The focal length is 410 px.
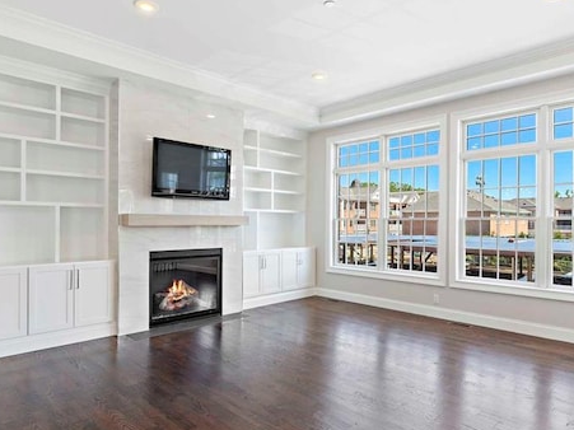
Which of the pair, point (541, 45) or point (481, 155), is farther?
point (481, 155)

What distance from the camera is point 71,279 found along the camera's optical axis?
15.0 ft

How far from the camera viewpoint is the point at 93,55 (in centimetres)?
436

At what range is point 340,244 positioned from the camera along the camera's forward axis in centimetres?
719

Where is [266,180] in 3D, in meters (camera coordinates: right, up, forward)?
(-0.34, 0.61, 7.25)

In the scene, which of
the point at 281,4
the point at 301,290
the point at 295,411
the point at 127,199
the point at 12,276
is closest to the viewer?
the point at 295,411

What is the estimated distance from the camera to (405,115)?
607 centimetres

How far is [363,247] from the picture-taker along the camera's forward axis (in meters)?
6.83

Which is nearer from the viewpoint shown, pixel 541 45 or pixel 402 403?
pixel 402 403

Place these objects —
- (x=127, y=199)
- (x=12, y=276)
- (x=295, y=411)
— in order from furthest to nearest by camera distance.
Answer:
(x=127, y=199), (x=12, y=276), (x=295, y=411)

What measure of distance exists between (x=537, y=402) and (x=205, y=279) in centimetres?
415

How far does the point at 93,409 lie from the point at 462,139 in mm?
5103

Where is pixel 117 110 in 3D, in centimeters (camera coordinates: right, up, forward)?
(-196, 122, 495)

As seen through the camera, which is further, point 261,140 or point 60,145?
point 261,140

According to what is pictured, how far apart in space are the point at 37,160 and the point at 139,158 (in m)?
1.05

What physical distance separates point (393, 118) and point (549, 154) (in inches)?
88.4

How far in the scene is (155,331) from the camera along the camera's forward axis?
5.04 m

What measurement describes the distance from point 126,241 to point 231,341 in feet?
5.61

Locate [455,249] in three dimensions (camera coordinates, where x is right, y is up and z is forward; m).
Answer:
(2.28, -0.47, 5.45)

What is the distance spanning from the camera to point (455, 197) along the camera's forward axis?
5498 millimetres

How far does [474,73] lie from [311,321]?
3.74m

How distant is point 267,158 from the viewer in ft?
24.0

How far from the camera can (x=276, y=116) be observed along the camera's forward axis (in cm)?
645
